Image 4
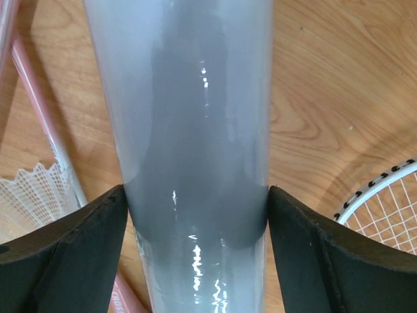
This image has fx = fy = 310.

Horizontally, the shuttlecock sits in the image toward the left.
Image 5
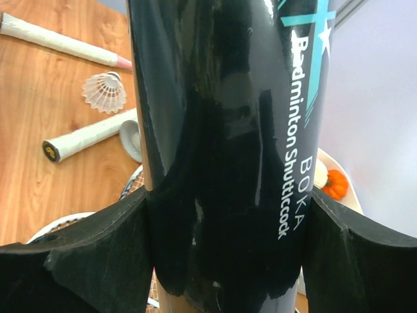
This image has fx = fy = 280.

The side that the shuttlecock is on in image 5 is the left.
